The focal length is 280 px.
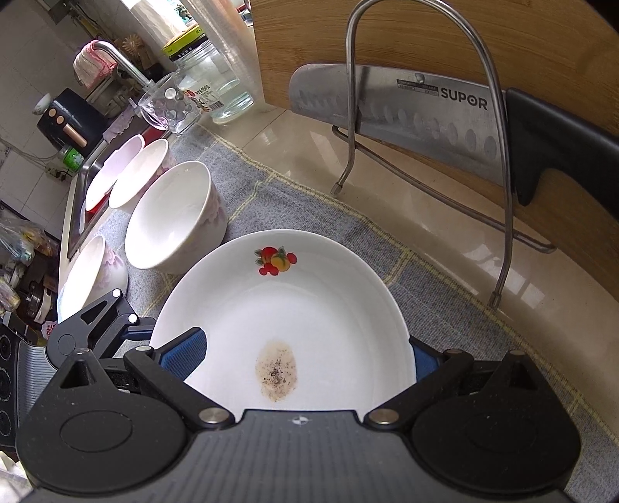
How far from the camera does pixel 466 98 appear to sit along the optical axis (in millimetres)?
87

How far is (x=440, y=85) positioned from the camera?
0.306 feet

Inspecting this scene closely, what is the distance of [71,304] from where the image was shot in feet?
0.887

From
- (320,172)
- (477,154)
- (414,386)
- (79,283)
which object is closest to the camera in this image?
(414,386)

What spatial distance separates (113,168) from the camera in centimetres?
58.1

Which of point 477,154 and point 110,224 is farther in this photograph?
point 110,224

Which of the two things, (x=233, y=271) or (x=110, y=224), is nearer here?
(x=233, y=271)

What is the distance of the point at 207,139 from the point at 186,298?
0.943 feet

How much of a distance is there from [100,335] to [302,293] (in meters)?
0.169

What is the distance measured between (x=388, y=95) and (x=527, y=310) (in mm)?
143

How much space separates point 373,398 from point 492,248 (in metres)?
0.120

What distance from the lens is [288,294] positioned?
0.163 m

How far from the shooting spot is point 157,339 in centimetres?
16.0

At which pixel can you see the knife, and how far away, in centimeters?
(406, 104), 11.7 centimeters

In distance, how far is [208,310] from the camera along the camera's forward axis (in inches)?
6.74

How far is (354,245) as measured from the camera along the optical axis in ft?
0.648

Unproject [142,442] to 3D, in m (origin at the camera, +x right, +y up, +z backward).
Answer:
(-0.031, -0.035, -0.043)

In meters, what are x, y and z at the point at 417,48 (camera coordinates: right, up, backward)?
(0.053, 0.096, -0.094)
